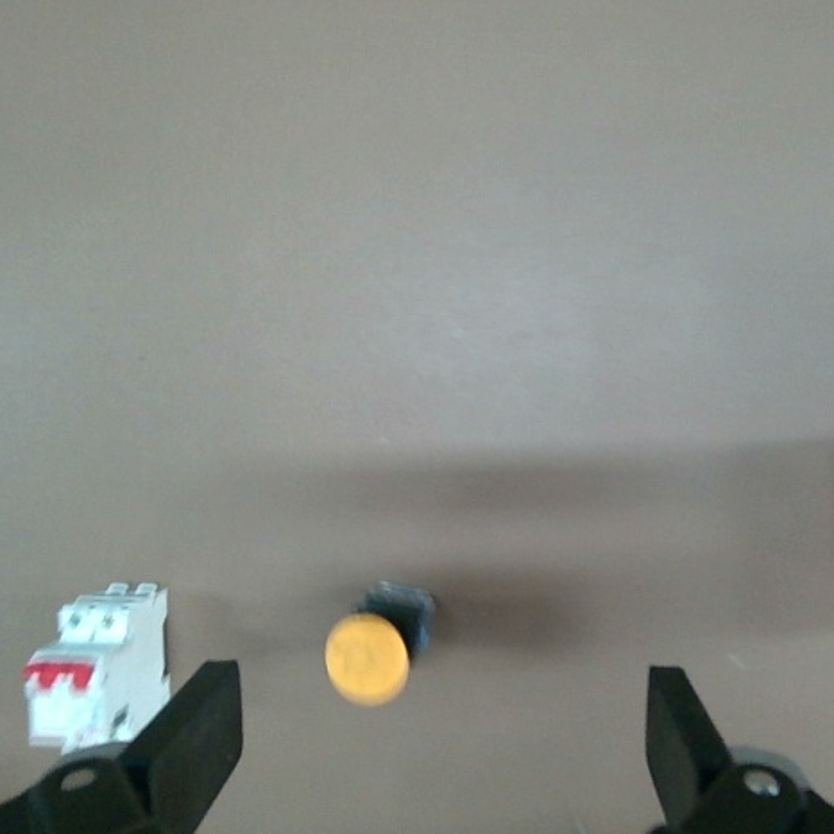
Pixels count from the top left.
Give me the width of the yellow cap, please. I need it in millimeters.
The yellow cap has a width of 38 millimetres.
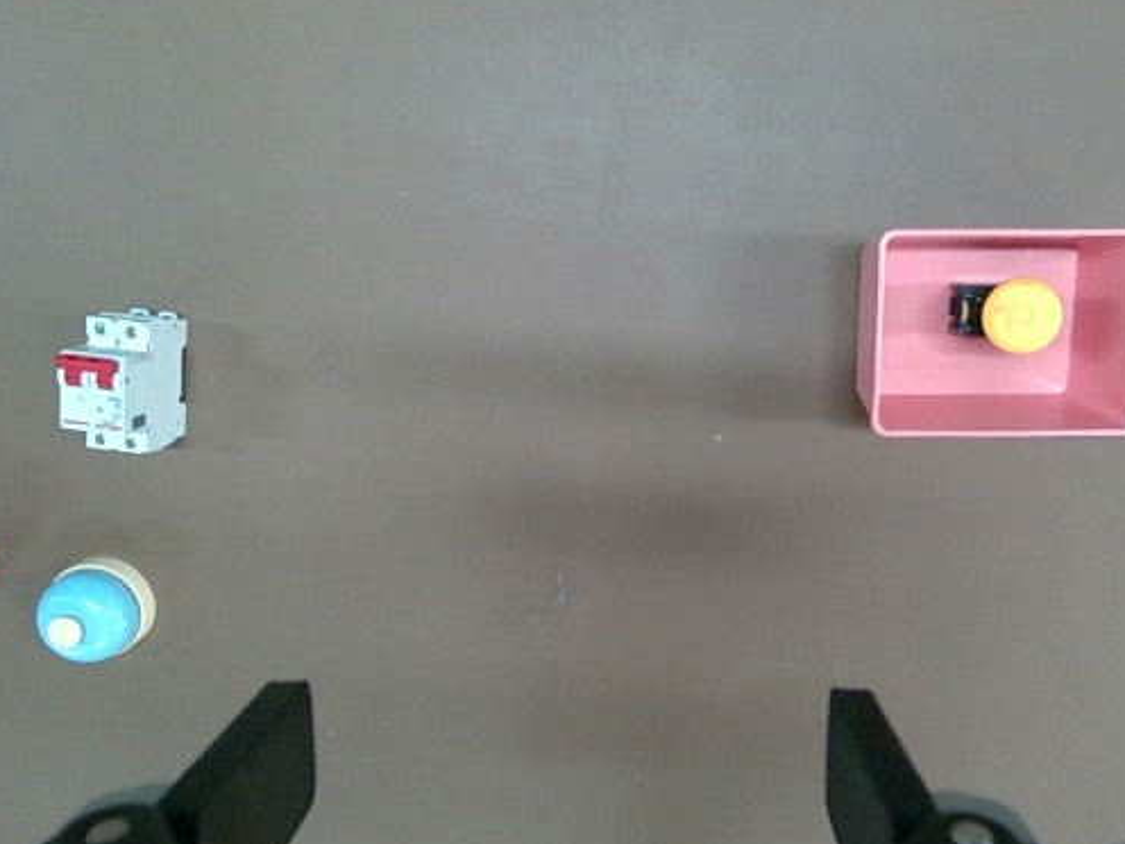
Give me the width of the yellow button, please. I need it in millimeters.
The yellow button has a width of 40 millimetres.
